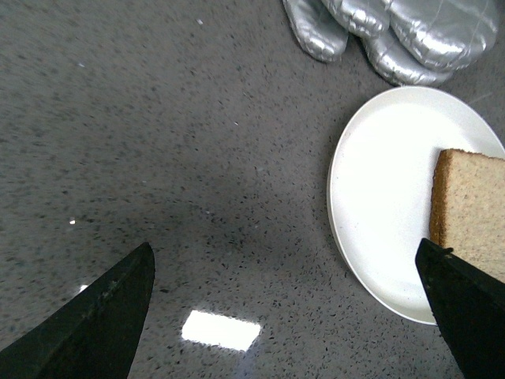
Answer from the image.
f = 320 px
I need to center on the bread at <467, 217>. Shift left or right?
right
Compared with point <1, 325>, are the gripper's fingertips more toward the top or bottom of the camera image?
top
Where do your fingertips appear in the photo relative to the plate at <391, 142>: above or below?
below
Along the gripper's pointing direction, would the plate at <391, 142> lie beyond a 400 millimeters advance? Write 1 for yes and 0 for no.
0
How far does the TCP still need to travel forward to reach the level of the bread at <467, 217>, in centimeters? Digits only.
12.8
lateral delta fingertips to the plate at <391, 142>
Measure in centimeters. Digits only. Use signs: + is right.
10.7
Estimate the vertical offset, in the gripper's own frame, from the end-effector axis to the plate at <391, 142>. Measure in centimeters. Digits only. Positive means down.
2.7
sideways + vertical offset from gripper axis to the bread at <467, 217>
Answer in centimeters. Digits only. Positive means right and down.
[16.3, 7.5]
